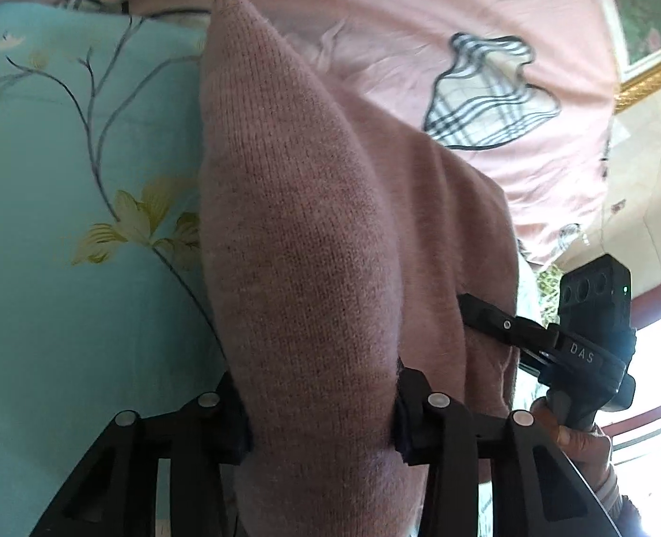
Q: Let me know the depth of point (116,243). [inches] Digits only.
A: 3.7
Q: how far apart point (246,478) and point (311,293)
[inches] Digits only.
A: 2.7
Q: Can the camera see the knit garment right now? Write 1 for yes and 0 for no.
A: 1
